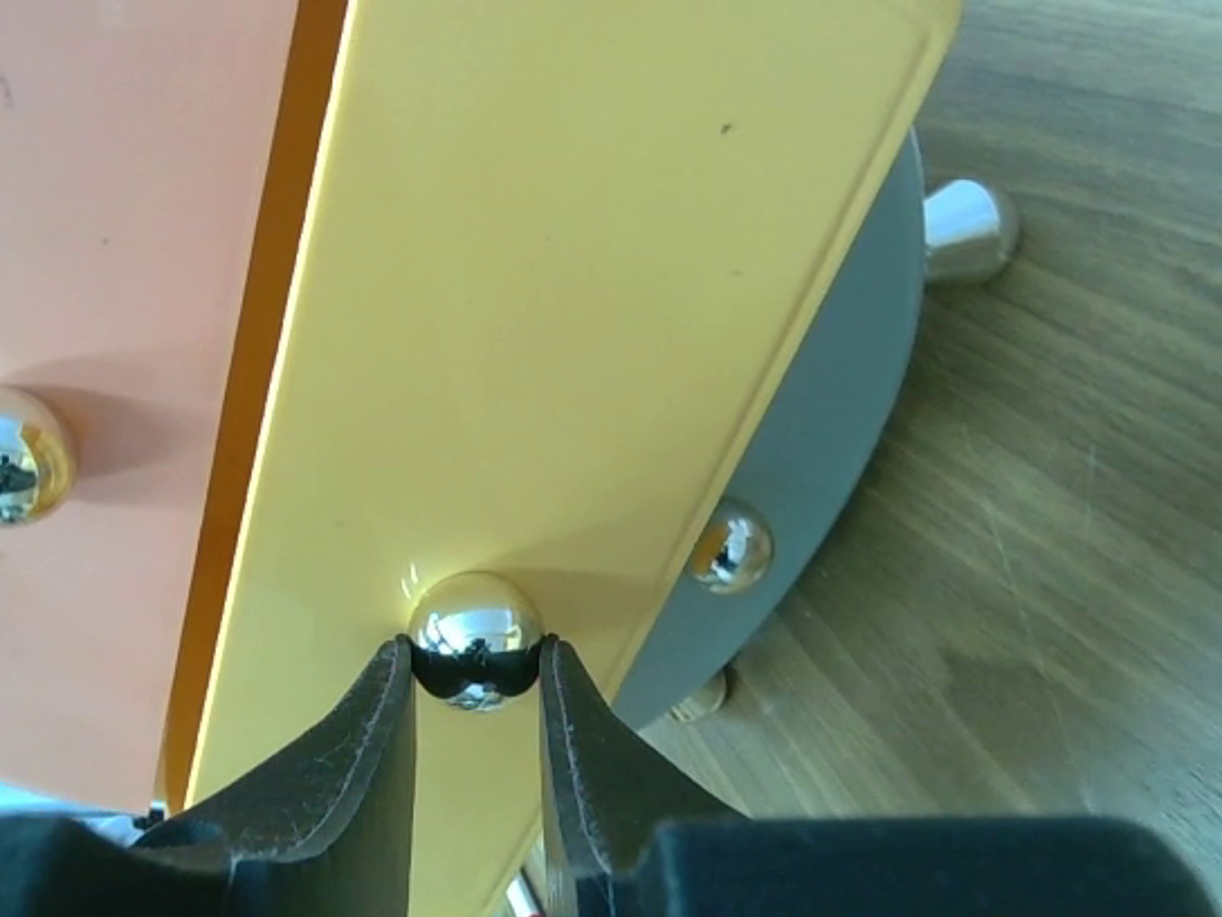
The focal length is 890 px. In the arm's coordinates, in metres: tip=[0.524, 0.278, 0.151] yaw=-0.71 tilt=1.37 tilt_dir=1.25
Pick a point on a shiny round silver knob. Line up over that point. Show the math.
Shiny round silver knob: pixel (728, 560)
Where the gripper would land: (595, 667)
Error right in the picture ~ -0.017 m (as if seen from straight overhead; perspective puts the point's pixel right of the landing spot)
Error up in the picture ~ 0.029 m
Picture right, in the arm's axes = (cos(yaw), sin(yaw)) = (cos(-0.71), sin(-0.71)) = (0.758, -0.652)
Picture up, in the arm's axes = (-sin(yaw), cos(yaw)) = (0.652, 0.758)
Move = error right * picture right + error up * picture up = -0.017 * (0.758, -0.652) + 0.029 * (0.652, 0.758) = (0.006, 0.033) m
Goal = tip + move = (0.524, 0.278) + (0.006, 0.033) = (0.530, 0.311) m
Distance to move = sqrt(0.006**2 + 0.033**2) = 0.034 m
Lined up to begin with (within 0.02 m)? 0.034 >= 0.02, so no
